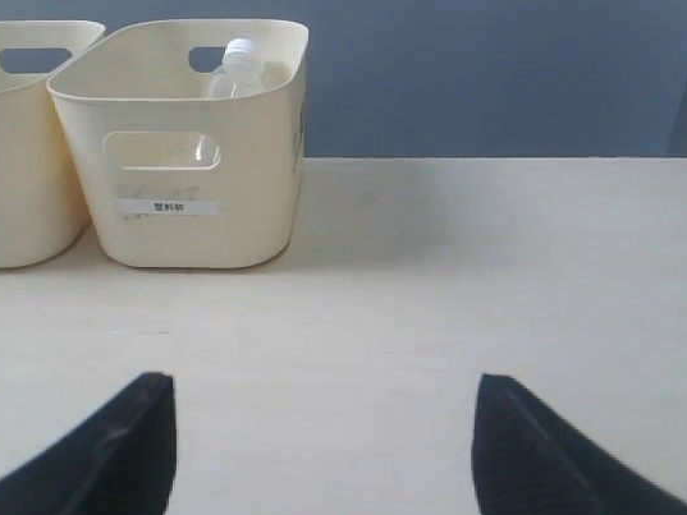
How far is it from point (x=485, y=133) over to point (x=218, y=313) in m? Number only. 0.628
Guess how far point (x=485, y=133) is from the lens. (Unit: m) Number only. 0.947
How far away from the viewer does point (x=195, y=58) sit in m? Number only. 0.678
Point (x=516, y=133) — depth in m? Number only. 0.941
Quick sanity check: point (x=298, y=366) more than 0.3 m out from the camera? Yes
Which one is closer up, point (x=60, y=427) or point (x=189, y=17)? point (x=60, y=427)
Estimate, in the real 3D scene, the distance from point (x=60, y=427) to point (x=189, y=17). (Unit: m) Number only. 0.698
